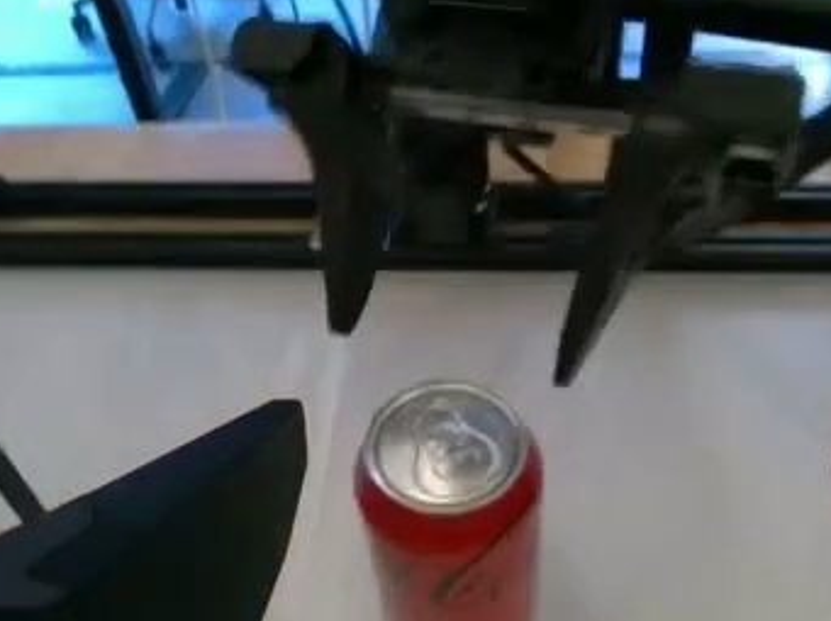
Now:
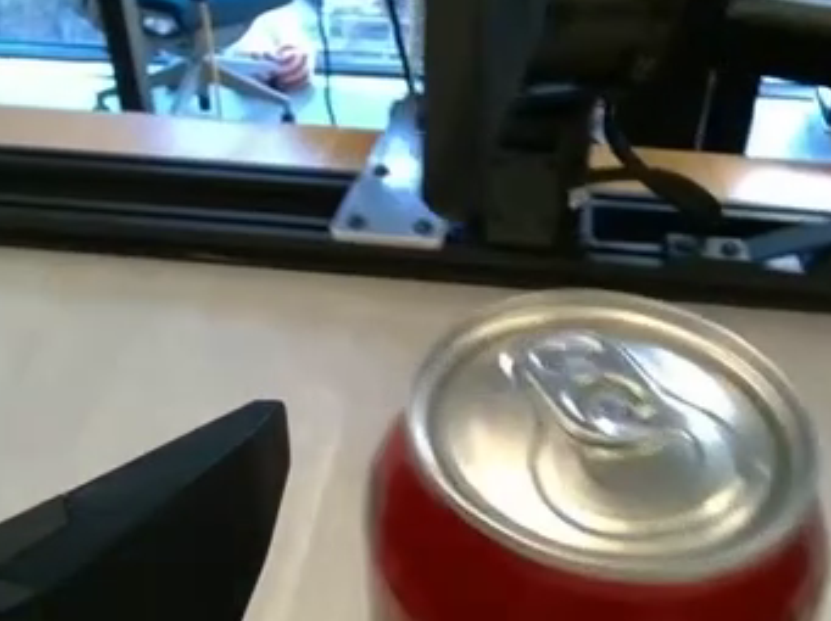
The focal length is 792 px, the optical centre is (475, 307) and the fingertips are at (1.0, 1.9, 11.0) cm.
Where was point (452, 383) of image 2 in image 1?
[384, 430]
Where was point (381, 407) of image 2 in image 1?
[362, 367]
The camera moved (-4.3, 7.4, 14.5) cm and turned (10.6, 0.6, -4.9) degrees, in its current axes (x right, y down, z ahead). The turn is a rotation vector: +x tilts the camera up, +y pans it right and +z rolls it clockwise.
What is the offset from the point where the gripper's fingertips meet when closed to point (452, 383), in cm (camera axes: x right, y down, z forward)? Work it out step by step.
Match in image 1: (384, 430)
Lens distortion: small
Corrected for the turn = (384, 430) rotated by (-10.6, -0.6, 4.9) degrees = (354, 577)
Disparity in y = 577 − 383 = 194 px
Pixels from centre = 577 − 307 = 270 px
Depth = (focal length × move down − pixels from centre × move ahead) / disparity = (792 × 7.4 − 270 × 14.5) / 194 = (5860.8 − 3915) / 194 = 1945.8 / 194 = 10.0 cm
Right of the camera = (x − centre x) × depth / focal length = (452 − 475) × 10.0 / 792 = -0.3 cm
Down from the camera = (y − centre y) × depth / focal length = (383 − 307) × 10.0 / 792 = 1.0 cm
From the fingertips = (right, down, depth) − fingertips = (-0.3, 1.0, 10.0) − (1.0, 1.9, 11.0) = (-1.3, -0.9, -1.0) cm
Is that point where the fingertips would close? maybe
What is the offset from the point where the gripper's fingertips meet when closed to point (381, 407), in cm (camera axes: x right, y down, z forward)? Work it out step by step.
Match in image 1: (362, 367)
Lens distortion: small
Corrected for the turn = (362, 367) rotated by (-10.6, -0.6, 4.9) degrees = (339, 508)
Disparity in y = 508 − 407 = 101 px
Pixels from centre = 508 − 307 = 201 px
Depth = (focal length × move down − pixels from centre × move ahead) / disparity = (792 × 7.4 − 201 × 14.5) / 101 = (5860.8 − 2914.5) / 101 = 2946.3 / 101 = 29.2 cm
Right of the camera = (x − centre x) × depth / focal length = (381 − 475) × 29.2 / 792 = -3.5 cm
Down from the camera = (y − centre y) × depth / focal length = (407 − 307) × 29.2 / 792 = 3.7 cm
From the fingertips = (right, down, depth) − fingertips = (-3.5, 3.7, 29.2) − (1.0, 1.9, 11.0) = (-4.5, 1.8, 18.2) cm
Is that point where the fingertips would close? no
